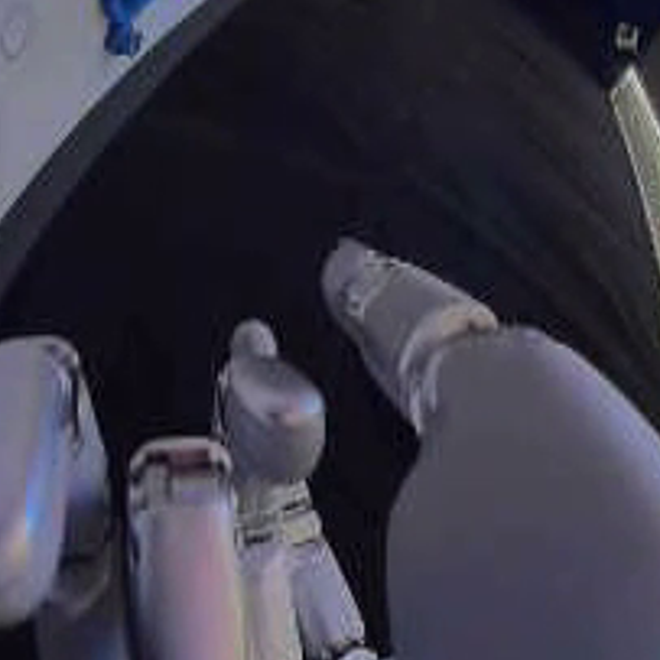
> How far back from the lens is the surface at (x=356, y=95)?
103.8 centimeters
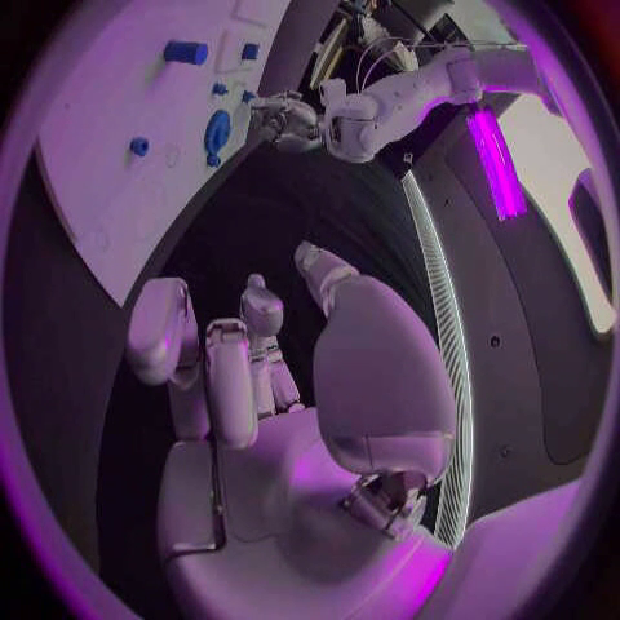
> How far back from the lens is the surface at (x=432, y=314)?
126.6 centimeters
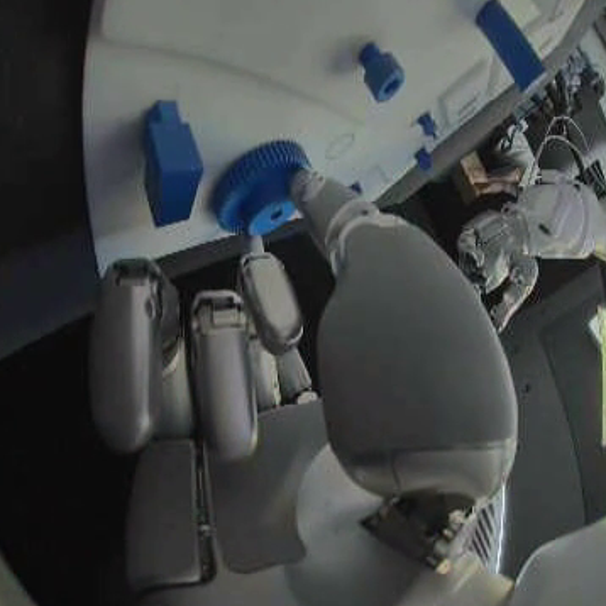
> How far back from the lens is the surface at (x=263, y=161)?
9.8 centimeters
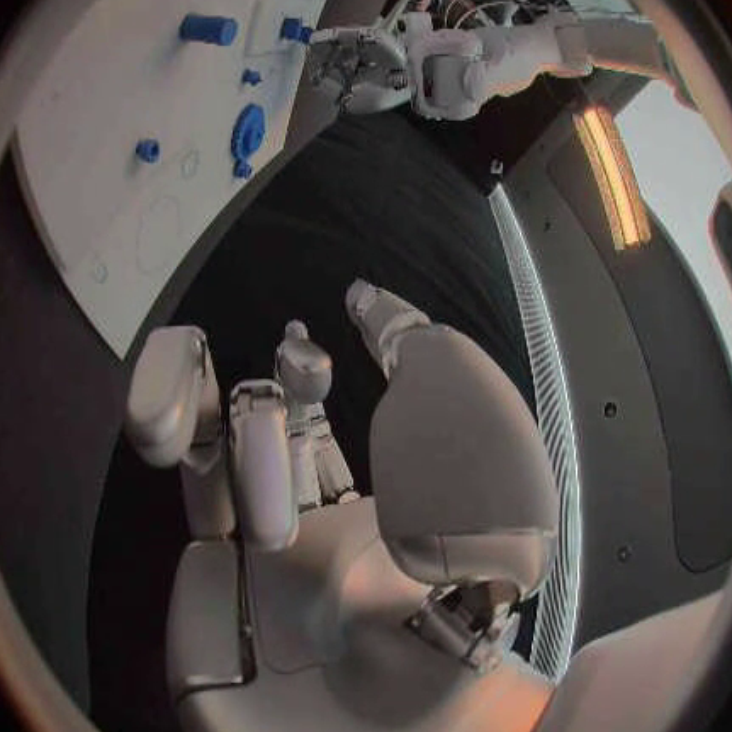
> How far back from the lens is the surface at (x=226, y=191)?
24.0 centimeters
